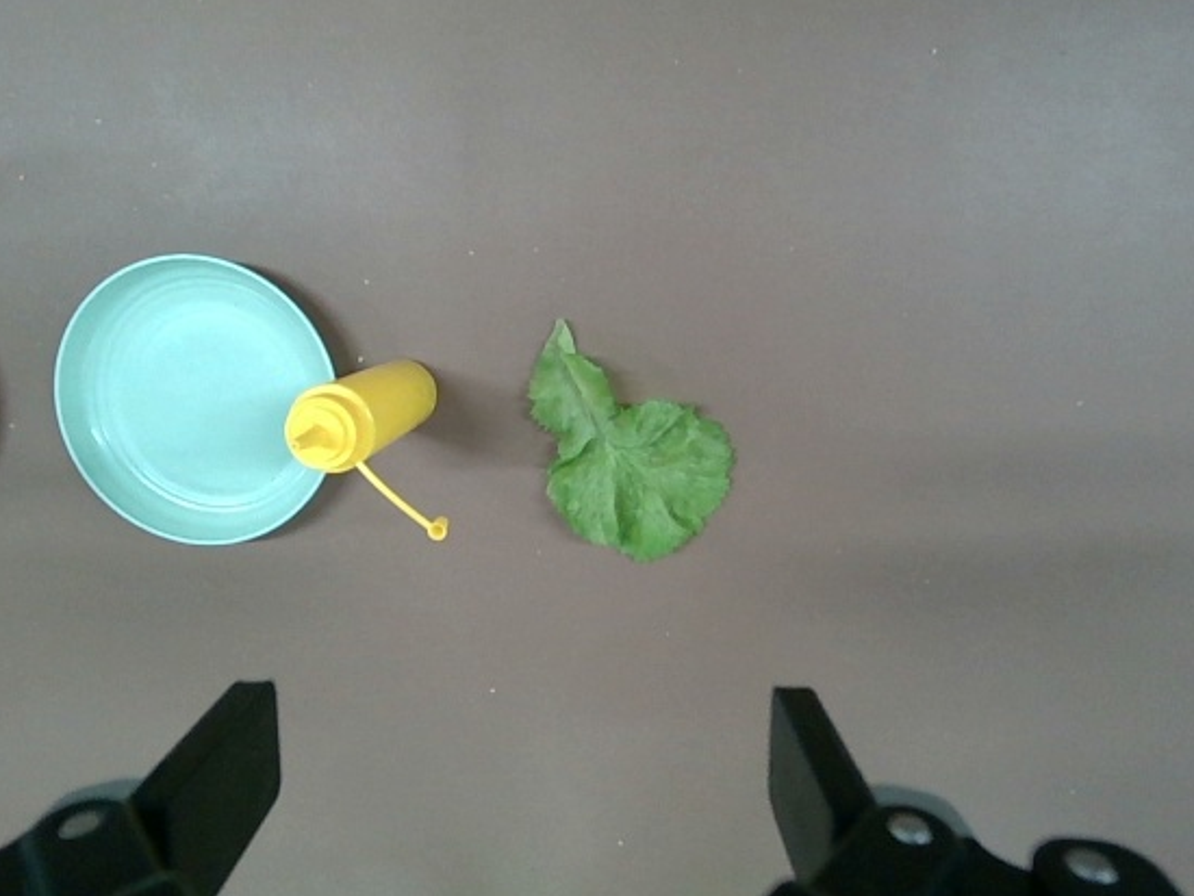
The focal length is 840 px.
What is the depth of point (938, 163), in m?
0.527
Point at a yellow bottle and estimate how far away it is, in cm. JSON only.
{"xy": [344, 419], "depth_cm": 42.6}
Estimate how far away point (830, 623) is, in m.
0.582
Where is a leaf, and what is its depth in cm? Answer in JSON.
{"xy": [641, 471], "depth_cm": 56.4}
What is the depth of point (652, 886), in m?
0.627
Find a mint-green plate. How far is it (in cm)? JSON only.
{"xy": [187, 354], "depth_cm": 57.7}
